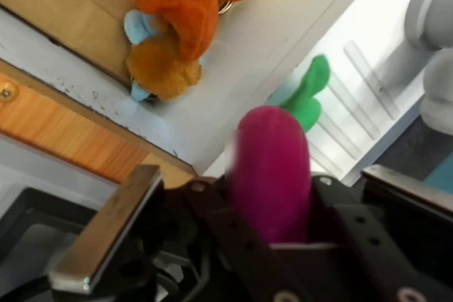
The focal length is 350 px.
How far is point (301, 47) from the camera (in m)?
0.18
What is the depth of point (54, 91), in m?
0.14
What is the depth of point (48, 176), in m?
0.14
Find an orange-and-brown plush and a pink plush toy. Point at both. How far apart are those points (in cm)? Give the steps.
Orange-and-brown plush: at (189, 4), depth ≈ 17.5 cm
Pink plush toy: at (272, 165), depth ≈ 12.4 cm
Offset across the image ≈ 8.3 cm
Depth offset = 17.5 - 12.4 = 5.1 cm
Straight-line distance = √(offset across the image² + depth offset²) = √(8.3² + 5.1²) = 9.7 cm
